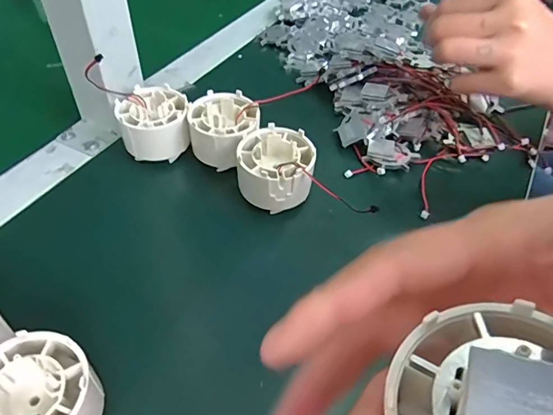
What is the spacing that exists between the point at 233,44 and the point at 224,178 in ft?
0.700

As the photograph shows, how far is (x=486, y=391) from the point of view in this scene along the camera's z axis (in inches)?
3.52

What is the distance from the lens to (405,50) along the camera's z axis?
1.538 feet

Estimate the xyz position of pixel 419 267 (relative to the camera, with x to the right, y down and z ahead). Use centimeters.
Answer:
(4.0, 1.7, 12.1)

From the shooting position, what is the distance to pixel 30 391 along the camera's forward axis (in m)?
0.195

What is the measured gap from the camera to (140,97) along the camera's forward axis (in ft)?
1.077

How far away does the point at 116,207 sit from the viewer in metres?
0.309

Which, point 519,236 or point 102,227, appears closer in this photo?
point 519,236

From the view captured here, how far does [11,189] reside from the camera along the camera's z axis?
311 millimetres

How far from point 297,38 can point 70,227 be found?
296 millimetres

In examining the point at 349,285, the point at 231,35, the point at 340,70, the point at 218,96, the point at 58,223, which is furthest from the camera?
the point at 231,35

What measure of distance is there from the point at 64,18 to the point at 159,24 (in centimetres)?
103.2

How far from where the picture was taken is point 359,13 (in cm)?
52.5

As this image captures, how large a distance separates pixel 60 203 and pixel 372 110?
0.244 m

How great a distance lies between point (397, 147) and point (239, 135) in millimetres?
128

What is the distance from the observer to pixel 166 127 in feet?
1.015

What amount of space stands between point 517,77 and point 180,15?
1183 millimetres

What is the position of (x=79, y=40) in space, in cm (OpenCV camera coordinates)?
(-13.6, -11.5, 30.2)

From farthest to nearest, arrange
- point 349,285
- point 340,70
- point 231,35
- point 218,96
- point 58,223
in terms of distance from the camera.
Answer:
point 231,35 > point 340,70 > point 218,96 > point 58,223 > point 349,285

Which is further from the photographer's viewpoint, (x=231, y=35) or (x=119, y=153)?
(x=231, y=35)

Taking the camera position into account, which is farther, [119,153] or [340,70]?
[340,70]

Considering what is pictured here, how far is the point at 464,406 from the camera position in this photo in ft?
0.290

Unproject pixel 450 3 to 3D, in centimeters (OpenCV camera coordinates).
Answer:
(11.5, -13.5, 28.8)
